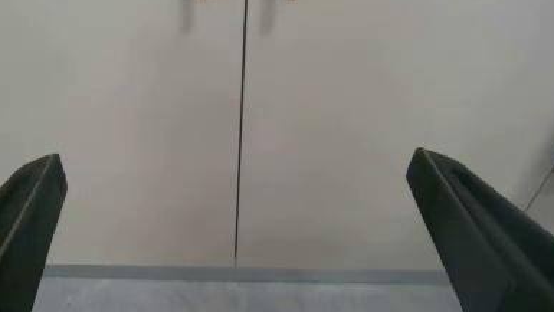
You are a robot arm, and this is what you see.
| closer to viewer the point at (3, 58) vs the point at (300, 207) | the point at (3, 58) |
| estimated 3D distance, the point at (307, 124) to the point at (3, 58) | 13.5 in |
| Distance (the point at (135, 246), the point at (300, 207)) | 10.0 in |
